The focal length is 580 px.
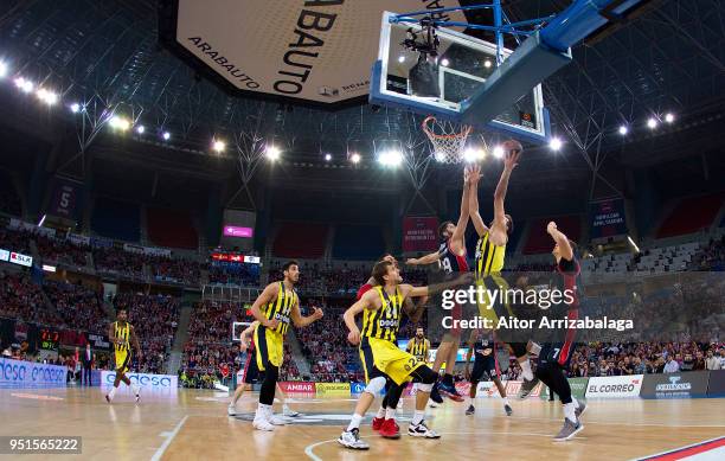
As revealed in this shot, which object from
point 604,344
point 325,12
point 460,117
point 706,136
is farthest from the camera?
point 706,136

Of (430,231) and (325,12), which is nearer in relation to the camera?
(325,12)

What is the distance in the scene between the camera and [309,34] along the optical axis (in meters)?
19.9

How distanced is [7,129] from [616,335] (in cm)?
4009

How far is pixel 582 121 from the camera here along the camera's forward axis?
36844mm

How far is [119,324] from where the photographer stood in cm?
1486

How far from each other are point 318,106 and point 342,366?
66.5 ft

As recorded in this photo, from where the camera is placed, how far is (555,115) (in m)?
35.4

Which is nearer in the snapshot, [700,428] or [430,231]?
[700,428]

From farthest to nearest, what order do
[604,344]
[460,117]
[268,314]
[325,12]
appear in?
[604,344]
[325,12]
[460,117]
[268,314]

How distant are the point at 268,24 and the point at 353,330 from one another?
15.7m

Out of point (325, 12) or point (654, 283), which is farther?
point (654, 283)

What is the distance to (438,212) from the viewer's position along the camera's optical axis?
148 ft

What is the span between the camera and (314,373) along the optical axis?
3738 centimetres

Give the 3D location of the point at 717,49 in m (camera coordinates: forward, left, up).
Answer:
(29.88, -18.26, 9.33)

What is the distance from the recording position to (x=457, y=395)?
1041 cm

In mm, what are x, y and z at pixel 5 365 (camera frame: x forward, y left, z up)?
(21688, 13347, -5047)

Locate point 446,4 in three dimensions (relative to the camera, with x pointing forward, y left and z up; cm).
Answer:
(1870, -269, 729)

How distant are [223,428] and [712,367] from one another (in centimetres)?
1880

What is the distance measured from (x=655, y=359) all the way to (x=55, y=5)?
31.9 metres

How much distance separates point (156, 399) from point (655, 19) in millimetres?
26585

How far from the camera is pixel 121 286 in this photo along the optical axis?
4334 cm

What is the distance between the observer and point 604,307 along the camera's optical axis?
36.3 metres
